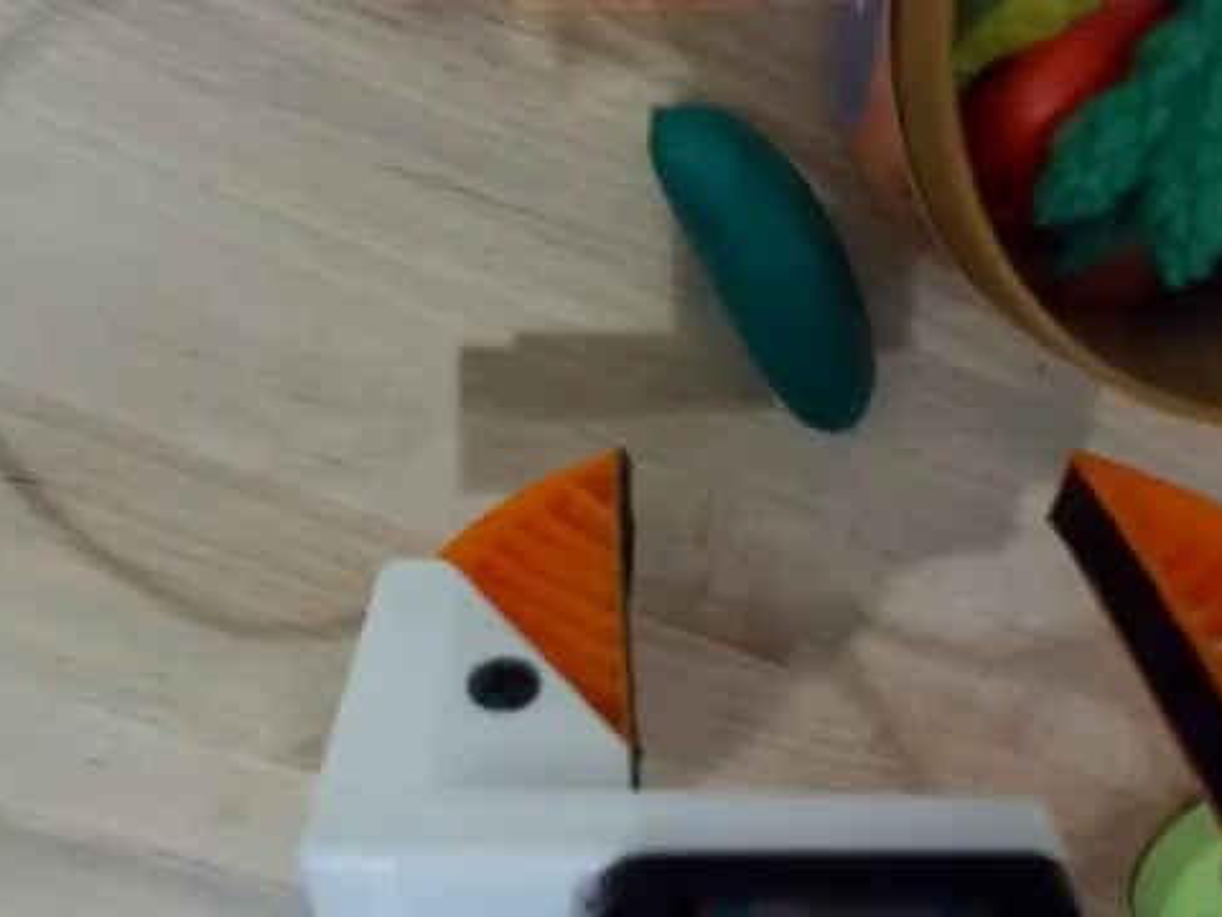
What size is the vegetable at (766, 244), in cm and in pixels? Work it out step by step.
Actual size ≈ 8.8 cm
Endpoints: (690, 103), (860, 420)
Apparent size = √((860 − 690)² + (420 − 103)²) = 360 px
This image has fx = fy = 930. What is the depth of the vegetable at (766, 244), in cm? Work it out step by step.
Distance = focal length × actual size ÷ apparent size = 930 × 8.8 ÷ 360 = 22.7 cm
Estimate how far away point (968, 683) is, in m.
0.299
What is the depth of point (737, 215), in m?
0.213
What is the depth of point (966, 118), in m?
0.182
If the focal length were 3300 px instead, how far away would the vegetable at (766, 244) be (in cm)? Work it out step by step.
Distance = focal length × actual size ÷ apparent size = 3300 × 8.8 ÷ 360 = 80.7 cm
